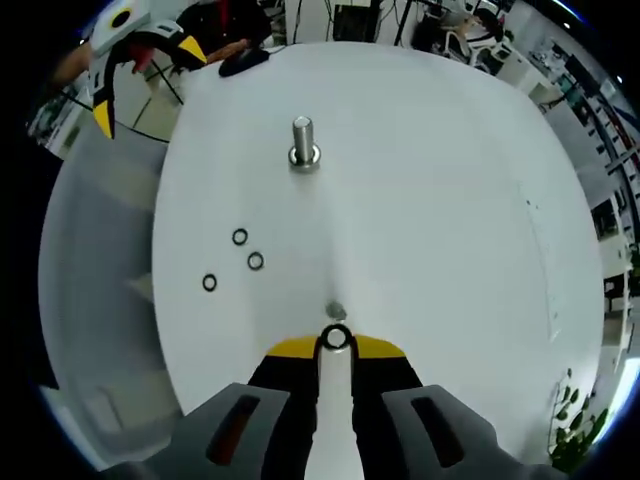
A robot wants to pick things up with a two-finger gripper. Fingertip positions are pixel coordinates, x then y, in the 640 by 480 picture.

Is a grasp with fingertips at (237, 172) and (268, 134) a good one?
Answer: No

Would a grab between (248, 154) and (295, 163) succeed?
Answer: No

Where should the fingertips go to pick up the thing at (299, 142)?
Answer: [[284, 144], [324, 144]]

